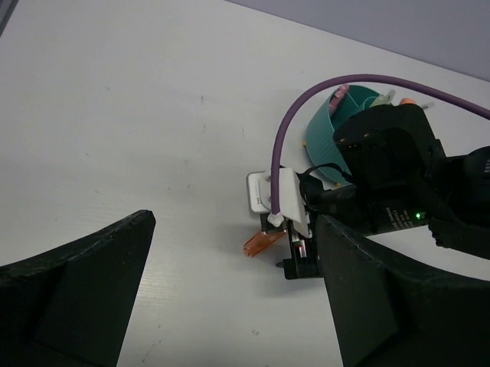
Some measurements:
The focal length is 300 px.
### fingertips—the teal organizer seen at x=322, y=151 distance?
336 mm.

